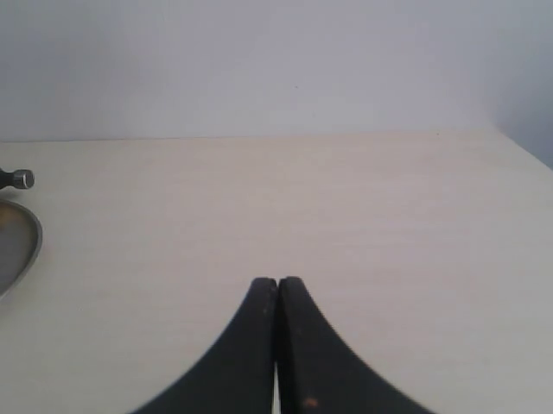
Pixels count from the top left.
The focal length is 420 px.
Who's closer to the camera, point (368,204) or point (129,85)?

point (368,204)

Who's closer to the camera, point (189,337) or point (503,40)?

point (189,337)

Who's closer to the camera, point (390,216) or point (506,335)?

point (506,335)

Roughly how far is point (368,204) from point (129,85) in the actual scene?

I get 15.4 in.

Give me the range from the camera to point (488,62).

Point (488,62) sits about 26.0 in away.

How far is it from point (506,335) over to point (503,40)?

About 18.7 in apart.

